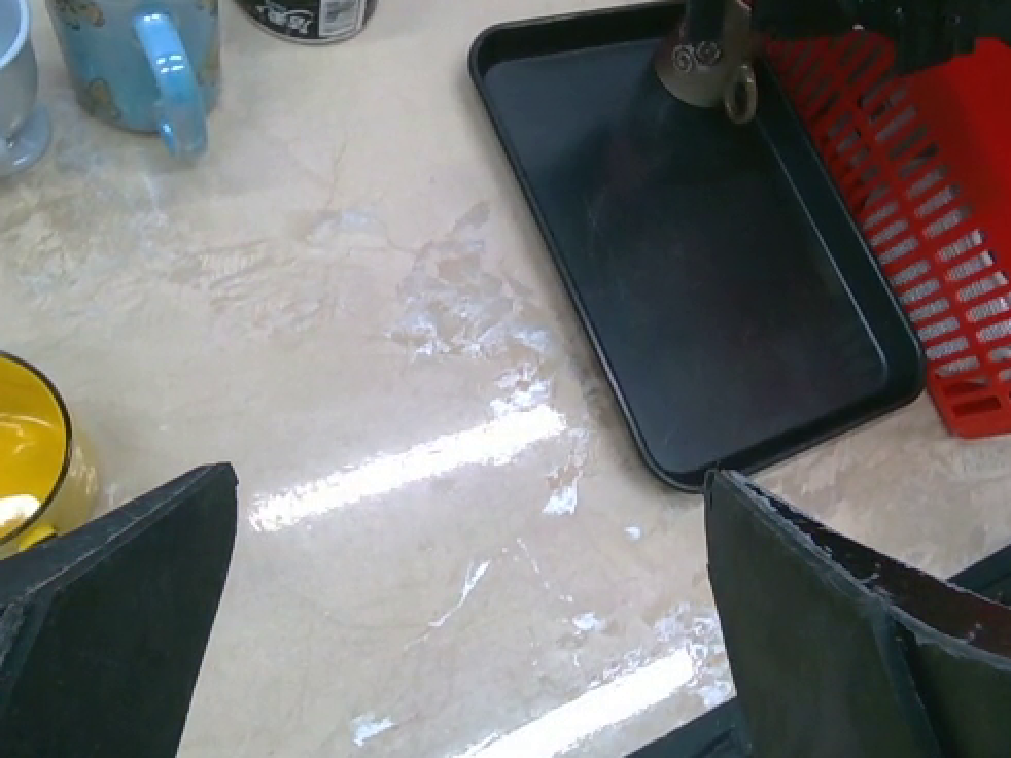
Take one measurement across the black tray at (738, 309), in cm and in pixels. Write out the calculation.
Real size ≈ 33.9 cm
Opposite edges: (603, 10), (801, 447)
Size in the image = √((801 − 603)² + (447 − 10)²) = 480 px
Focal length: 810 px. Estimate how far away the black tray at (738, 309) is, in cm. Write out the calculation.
Depth = focal length × real size / size in the image = 810 × 33.9 / 480 = 57.2 cm
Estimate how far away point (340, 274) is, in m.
0.480
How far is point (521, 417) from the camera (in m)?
0.484
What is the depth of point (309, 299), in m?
0.470
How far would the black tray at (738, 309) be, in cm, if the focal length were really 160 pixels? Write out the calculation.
Depth = focal length × real size / size in the image = 160 × 33.9 / 480 = 11.3 cm
